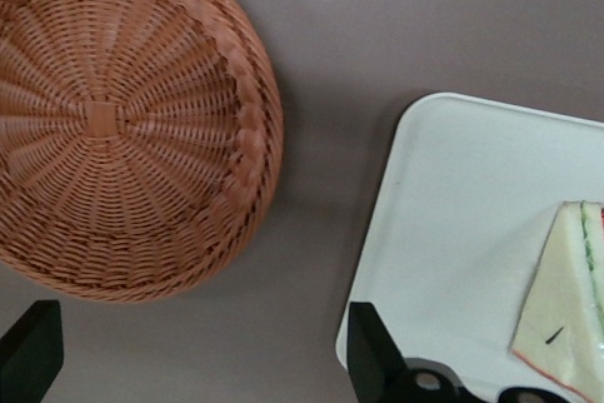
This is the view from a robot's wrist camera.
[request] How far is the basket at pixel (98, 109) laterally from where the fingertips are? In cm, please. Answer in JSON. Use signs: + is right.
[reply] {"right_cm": -10.7}
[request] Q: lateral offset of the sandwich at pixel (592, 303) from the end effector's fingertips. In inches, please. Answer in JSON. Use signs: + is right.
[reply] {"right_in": 10.1}
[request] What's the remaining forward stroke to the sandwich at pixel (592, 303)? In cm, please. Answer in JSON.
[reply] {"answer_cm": 16.1}
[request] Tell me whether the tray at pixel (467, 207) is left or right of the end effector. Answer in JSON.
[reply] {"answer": "right"}
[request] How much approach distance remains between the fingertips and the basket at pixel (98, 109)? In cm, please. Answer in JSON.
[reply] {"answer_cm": 24.8}
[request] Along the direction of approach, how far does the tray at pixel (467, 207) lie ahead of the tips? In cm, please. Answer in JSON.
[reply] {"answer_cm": 22.1}
